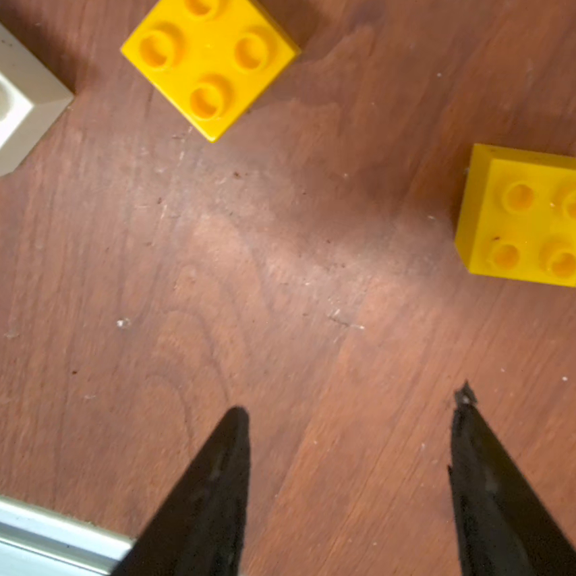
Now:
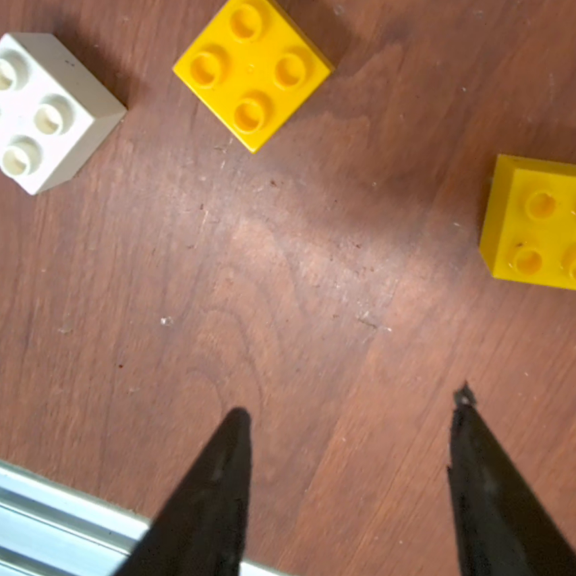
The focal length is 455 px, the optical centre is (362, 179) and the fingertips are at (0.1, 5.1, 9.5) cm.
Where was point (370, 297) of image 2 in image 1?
[341, 295]
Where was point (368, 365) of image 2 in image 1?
[340, 365]
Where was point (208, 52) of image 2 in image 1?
[159, 31]
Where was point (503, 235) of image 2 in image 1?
[479, 229]
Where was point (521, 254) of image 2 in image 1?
[498, 248]
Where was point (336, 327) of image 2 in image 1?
[306, 326]
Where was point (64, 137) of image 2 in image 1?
out of view
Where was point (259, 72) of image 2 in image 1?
[217, 54]
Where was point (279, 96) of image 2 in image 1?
[240, 80]
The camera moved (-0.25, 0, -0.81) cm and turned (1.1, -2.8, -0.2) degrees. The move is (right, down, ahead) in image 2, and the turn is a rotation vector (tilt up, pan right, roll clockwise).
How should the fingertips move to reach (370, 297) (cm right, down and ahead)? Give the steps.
In image 1: (341, 295)
Lens distortion: small
With the camera's turn undone = (341, 295) rotated by (-1.1, 2.8, 0.2) degrees = (363, 304)
Shift in x = 363 - 370 = -7 px, too small to triangulate
Depth by eye: about 15.7 cm
Right of the camera: about 0.3 cm
Down from the camera: about 3.8 cm
From the fingertips = (right, down, depth) - fingertips = (0.3, 3.8, 15.7) - (0.1, 5.1, 9.5) = (0.2, -1.3, 6.2) cm
Between the fingers? no
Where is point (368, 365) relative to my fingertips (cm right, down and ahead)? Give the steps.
In image 1: (340, 365)
Lens distortion: small
With the camera's turn undone = (340, 365) rotated by (-1.1, 2.8, 0.2) degrees = (361, 375)
Shift in y = 375 - 365 = 10 px
Pixels from centre = 375 - 179 = 196 px
Depth = (focal length * move down - pixels from centre * move ahead) / shift = (455 * 0 - 196 * (-0.81)) / 10 = (0 - (-158.76)) / 10 = 158.76 / 10 = 15.9 cm
Right of the camera: about 0.2 cm
Down from the camera: about 6.1 cm
From the fingertips = (right, down, depth) - fingertips = (0.2, 6.1, 15.9) - (0.1, 5.1, 9.5) = (0.1, 1.0, 6.4) cm
Between the fingers? no
